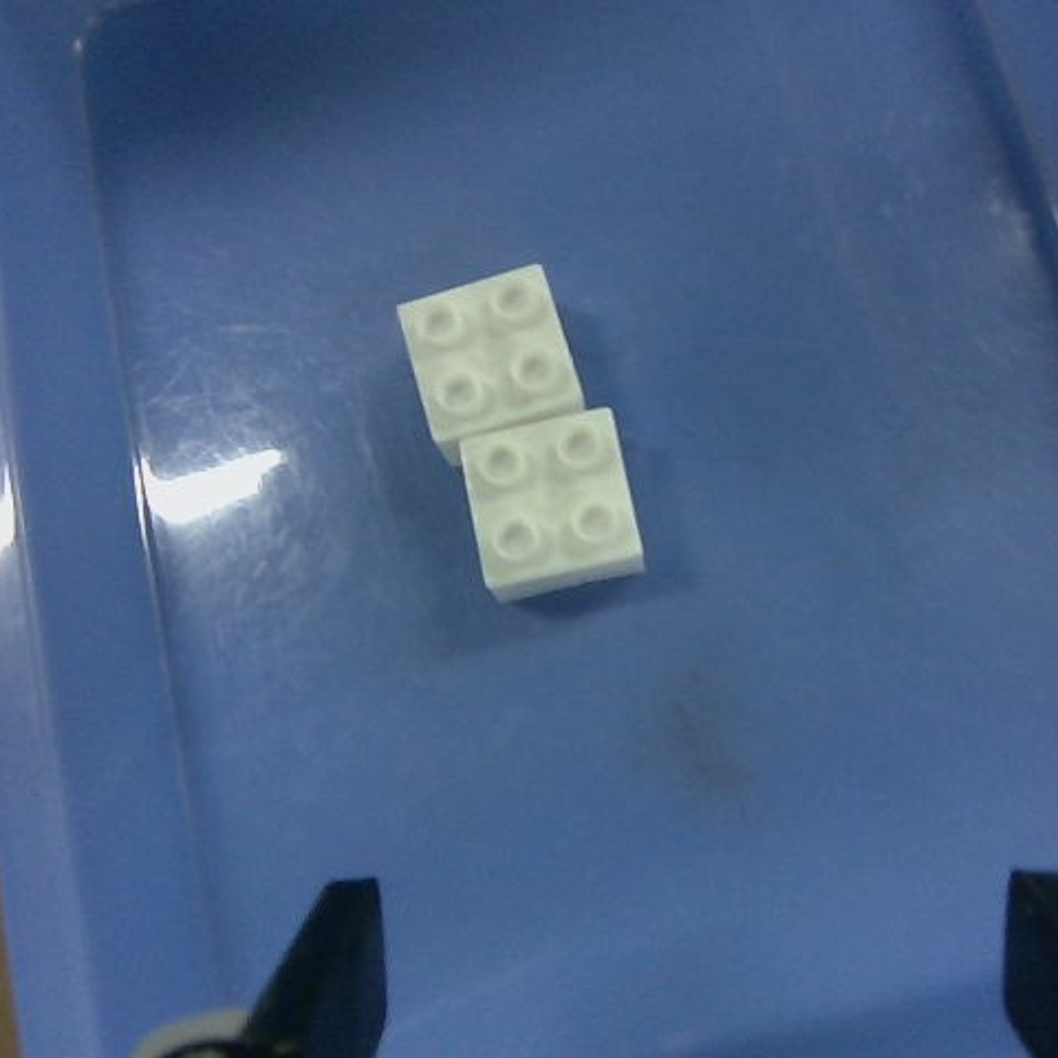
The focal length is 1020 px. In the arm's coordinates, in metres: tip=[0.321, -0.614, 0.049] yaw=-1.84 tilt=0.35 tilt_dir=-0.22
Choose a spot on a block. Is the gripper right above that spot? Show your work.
Block: at (488, 351)
Where the gripper would land: (680, 881)
Gap right in the picture ~ -0.037 m
Gap up in the picture ~ 0.105 m
Picture right, in the arm's axes = (cos(yaw), sin(yaw)) = (cos(-1.84), sin(-1.84)) = (-0.266, -0.964)
Picture up, in the arm's axes = (-sin(yaw), cos(yaw)) = (0.964, -0.266)
Move = gap right * picture right + gap up * picture up = -0.037 * (-0.266, -0.964) + 0.105 * (0.964, -0.266) = (0.111, 0.008) m
Target = tip + move = (0.321, -0.614) + (0.111, 0.008) = (0.432, -0.606) m
Length of the move = sqrt(0.111**2 + 0.008**2) = 0.111 m
Lined up (within 0.02 m)? 0.111 >= 0.02, so no
